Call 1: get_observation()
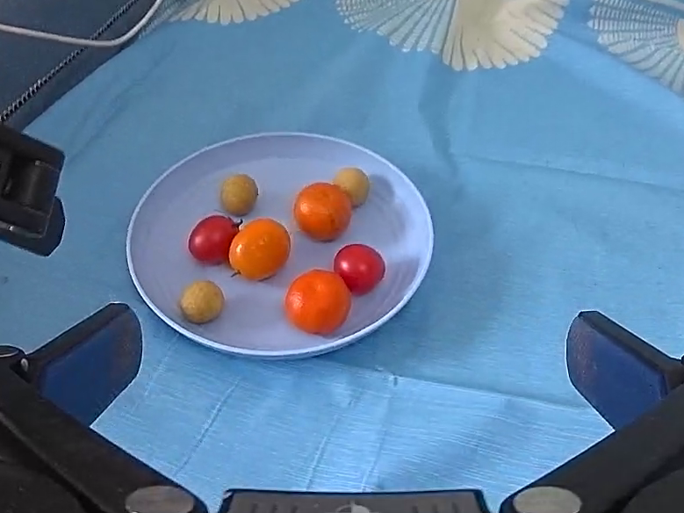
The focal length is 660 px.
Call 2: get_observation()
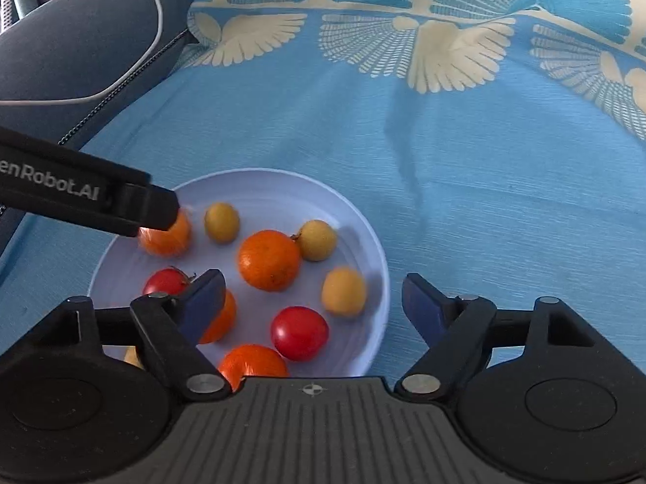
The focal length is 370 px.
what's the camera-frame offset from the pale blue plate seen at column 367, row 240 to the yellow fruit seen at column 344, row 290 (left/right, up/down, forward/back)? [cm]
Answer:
left 1.5 centimeters / down 2.5 centimeters / back 2.1 centimeters
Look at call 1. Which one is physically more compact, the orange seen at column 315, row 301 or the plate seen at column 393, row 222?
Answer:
the orange
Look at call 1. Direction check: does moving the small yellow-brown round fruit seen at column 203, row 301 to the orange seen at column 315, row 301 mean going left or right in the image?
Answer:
right
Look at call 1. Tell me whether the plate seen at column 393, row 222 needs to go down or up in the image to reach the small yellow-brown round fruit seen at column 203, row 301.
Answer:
down
